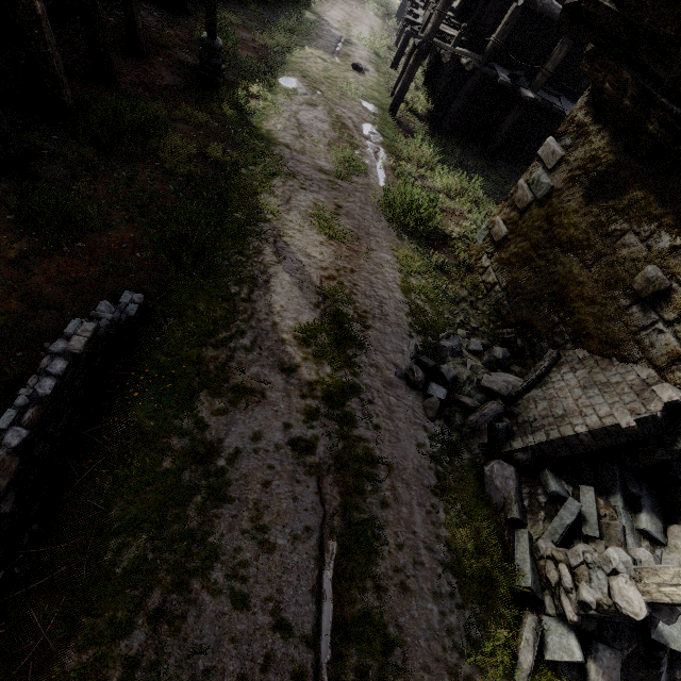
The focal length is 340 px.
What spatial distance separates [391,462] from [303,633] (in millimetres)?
2038

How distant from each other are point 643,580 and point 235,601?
3.91 metres

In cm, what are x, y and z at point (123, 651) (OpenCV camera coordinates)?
(-179, 258, 282)

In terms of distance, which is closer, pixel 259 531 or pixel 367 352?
pixel 259 531

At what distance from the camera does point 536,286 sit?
6.75 metres

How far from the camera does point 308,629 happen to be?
3264mm

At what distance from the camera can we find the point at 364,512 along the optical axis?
407 cm

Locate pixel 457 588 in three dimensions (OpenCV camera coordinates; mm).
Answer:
(1308, 2789, 3822)

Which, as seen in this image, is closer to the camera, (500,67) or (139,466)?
(139,466)

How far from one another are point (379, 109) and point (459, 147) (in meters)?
3.83

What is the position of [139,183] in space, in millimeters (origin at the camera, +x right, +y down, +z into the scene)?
(-4135, -3236, 7020)

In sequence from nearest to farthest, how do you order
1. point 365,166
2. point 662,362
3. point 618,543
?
point 618,543 → point 662,362 → point 365,166

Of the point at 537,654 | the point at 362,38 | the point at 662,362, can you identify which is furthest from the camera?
the point at 362,38

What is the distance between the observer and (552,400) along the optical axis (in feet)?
17.4

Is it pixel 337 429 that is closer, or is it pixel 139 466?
pixel 139 466

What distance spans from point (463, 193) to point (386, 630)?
12.2m

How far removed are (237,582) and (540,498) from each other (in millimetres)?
4056

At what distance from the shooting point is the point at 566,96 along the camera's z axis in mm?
15180

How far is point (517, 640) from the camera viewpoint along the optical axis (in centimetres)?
373

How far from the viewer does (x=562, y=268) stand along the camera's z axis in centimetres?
625

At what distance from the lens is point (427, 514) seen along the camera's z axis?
4.25 m

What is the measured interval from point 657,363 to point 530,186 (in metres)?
4.35

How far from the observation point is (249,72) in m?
12.8
